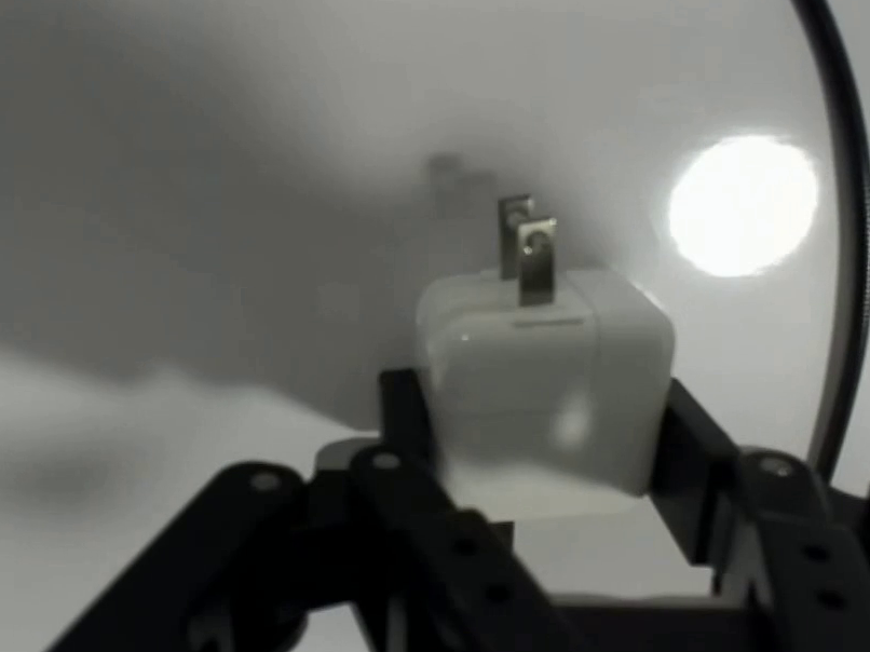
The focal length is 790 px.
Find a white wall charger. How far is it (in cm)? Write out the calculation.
Position in the image: (545, 385)
Opposite edges: (417, 358), (671, 358)
Span in the image = 671 - 417 = 254 px
Real span ≈ 4.5 cm
Depth = focal length · real span / span in the image = 790 · 4.5 / 254 = 14.0 cm
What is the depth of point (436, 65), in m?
0.15
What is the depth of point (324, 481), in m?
0.13
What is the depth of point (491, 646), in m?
0.08
